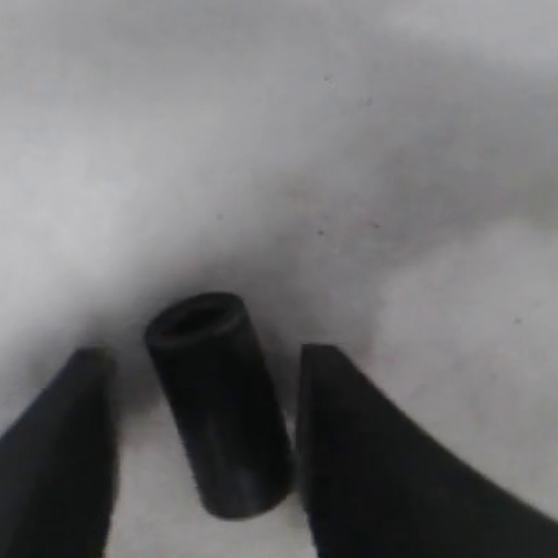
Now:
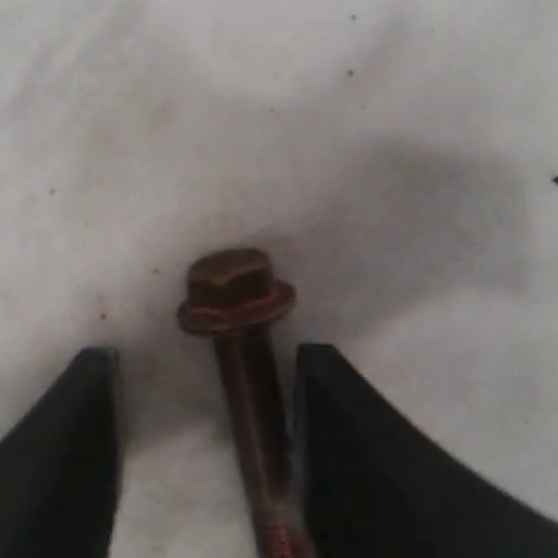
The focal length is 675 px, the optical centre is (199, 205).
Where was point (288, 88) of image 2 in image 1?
out of view
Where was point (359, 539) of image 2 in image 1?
on the gripper
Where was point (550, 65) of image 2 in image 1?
out of view
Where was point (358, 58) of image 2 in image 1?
out of view
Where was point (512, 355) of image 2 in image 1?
out of view
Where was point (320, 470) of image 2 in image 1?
on the gripper
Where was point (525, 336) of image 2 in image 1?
out of view
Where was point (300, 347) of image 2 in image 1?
on the gripper
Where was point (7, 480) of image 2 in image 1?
on the gripper
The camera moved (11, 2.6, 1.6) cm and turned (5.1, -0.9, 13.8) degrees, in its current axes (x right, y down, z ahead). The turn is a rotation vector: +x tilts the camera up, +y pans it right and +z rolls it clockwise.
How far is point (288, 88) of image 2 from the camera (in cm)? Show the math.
Same point in image 1: out of view, so can't triangulate
Depth ≈ 12.2 cm
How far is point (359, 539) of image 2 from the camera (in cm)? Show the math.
Same point in image 1: it moves with the camera, so can't triangulate
Depth ≈ 8.1 cm
